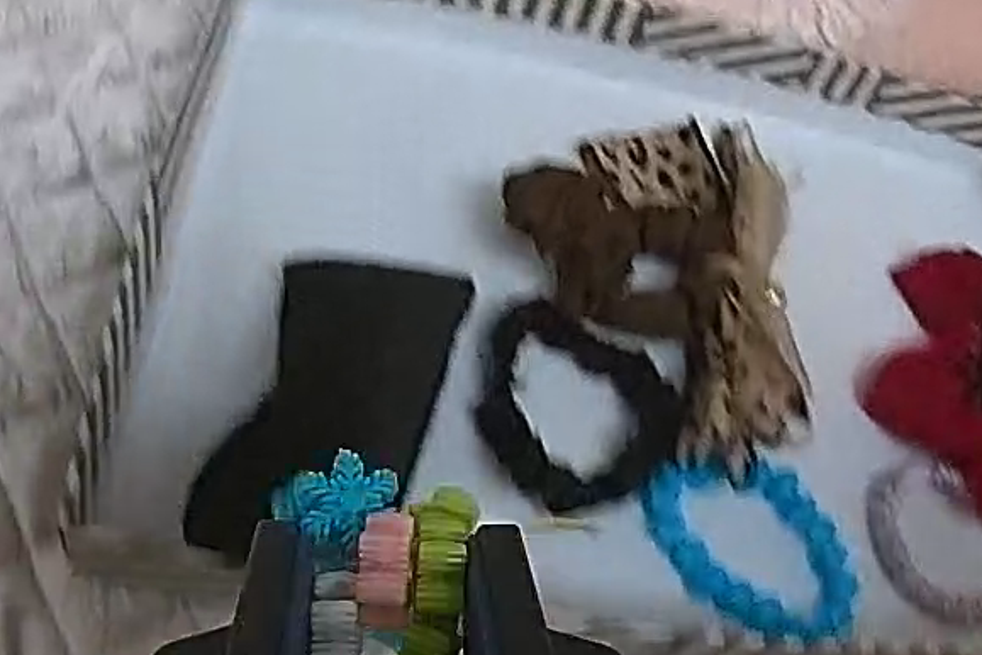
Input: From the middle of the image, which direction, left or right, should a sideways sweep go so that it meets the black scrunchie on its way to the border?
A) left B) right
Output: B) right
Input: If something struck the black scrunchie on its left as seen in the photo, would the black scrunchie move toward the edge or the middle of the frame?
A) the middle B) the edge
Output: B) the edge
